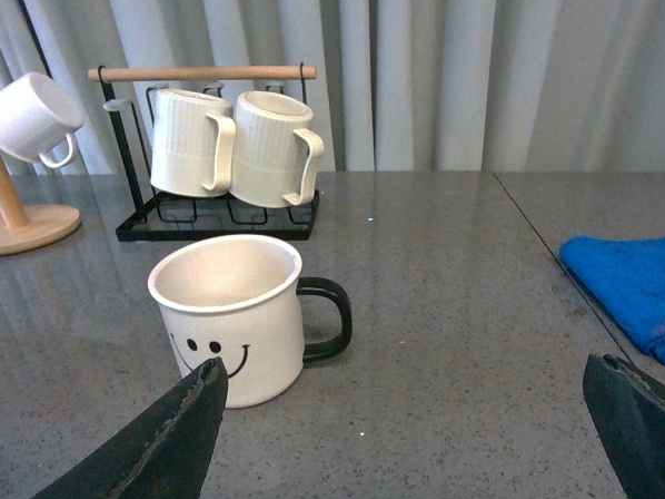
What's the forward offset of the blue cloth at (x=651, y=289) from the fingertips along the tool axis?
Close to 24.0 cm.
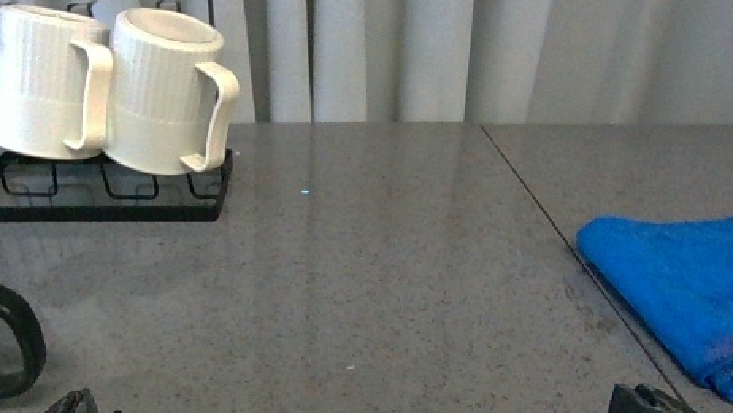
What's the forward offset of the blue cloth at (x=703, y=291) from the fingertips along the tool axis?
Close to 23.9 cm.
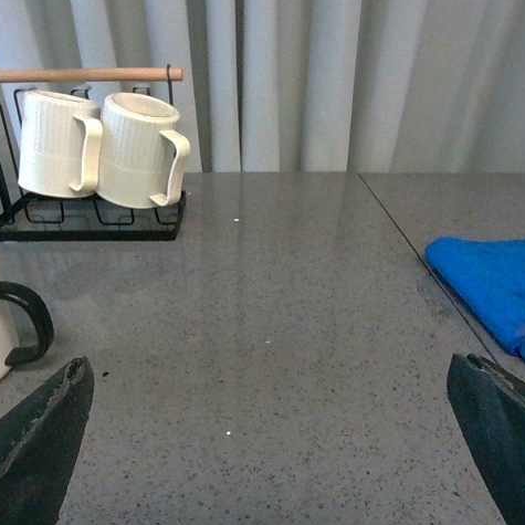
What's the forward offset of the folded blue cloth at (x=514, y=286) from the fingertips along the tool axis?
Close to 24.3 cm.
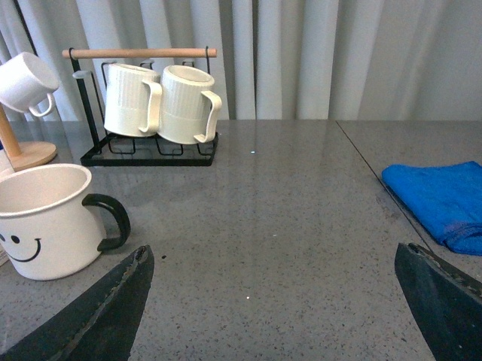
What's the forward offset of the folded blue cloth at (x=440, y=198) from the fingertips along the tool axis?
Close to 23.9 cm.
